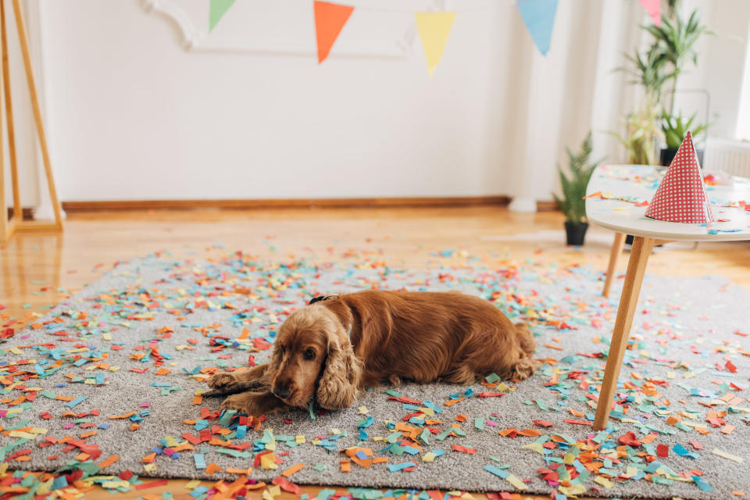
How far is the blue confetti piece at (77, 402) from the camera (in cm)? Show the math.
Edge pixels: (67, 406), (85, 396)
Actual size: about 6.0 cm
Size in pixels = sqrt((85 - 67)^2 + (406 - 396)^2) = 21 px
Focal length: about 620 px
Depth = focal length * actual size / size in pixels = 620 * 6.0 / 21 = 177.1 cm
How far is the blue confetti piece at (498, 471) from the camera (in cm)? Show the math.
Edge pixels: (485, 465), (508, 476)
Actual size: about 5.9 cm
Size in pixels = sqrt((508 - 485)^2 + (476 - 465)^2) = 25 px
Depth = focal length * actual size / size in pixels = 620 * 5.9 / 25 = 146.3 cm
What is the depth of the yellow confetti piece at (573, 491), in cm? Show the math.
Edge pixels: (559, 491), (586, 489)
Actual size: about 6.1 cm
Size in pixels = sqrt((586 - 559)^2 + (491 - 489)^2) = 27 px
Depth = focal length * actual size / size in pixels = 620 * 6.1 / 27 = 140.1 cm
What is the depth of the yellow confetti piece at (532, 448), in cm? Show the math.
Edge pixels: (521, 446), (543, 452)
Actual size: about 5.8 cm
Size in pixels = sqrt((543 - 521)^2 + (452 - 446)^2) = 23 px
Depth = focal length * actual size / size in pixels = 620 * 5.8 / 23 = 156.3 cm
